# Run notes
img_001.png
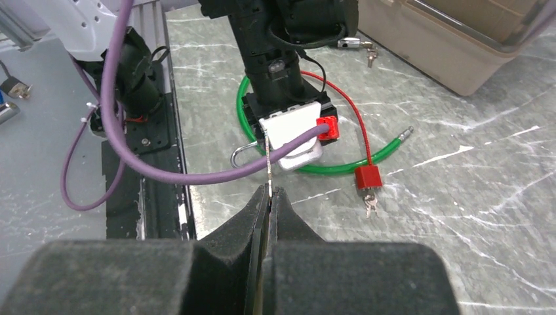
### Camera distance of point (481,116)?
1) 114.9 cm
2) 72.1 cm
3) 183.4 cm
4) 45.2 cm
4

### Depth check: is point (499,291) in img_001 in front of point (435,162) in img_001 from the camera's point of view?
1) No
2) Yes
2

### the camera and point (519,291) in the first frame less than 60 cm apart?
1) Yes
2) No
1

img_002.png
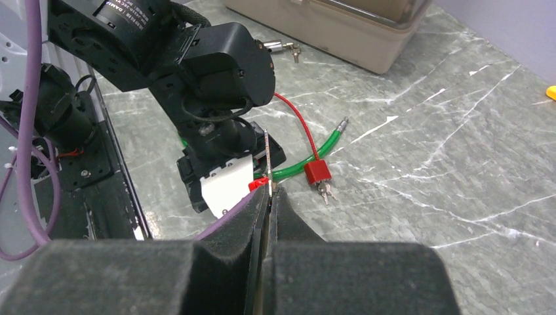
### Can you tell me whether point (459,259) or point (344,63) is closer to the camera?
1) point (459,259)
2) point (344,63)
1

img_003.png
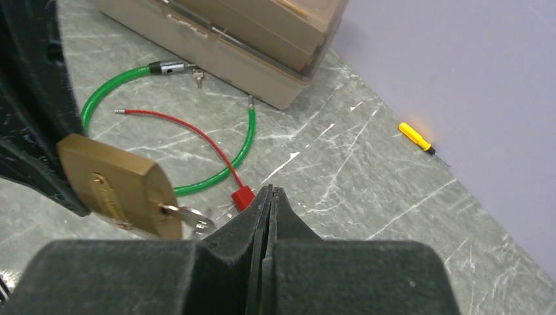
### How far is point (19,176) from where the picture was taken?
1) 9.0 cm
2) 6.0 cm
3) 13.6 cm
3

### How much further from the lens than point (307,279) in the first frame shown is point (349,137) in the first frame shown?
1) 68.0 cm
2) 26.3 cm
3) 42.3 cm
3

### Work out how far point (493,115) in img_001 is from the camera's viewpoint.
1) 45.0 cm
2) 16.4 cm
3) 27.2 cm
1

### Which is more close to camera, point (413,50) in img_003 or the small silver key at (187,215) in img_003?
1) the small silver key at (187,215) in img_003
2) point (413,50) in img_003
1

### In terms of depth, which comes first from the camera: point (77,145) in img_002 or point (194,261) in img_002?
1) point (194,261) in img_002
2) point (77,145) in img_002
1

